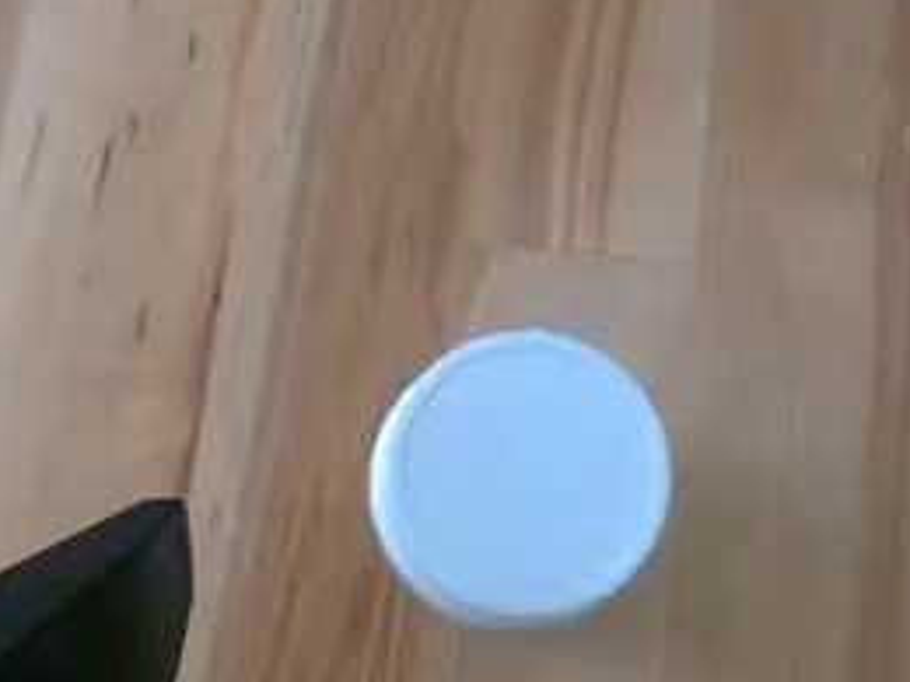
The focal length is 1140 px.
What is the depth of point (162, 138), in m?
0.217
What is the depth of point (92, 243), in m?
0.213
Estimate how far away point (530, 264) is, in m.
0.214
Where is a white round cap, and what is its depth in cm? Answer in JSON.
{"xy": [523, 477], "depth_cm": 13.8}
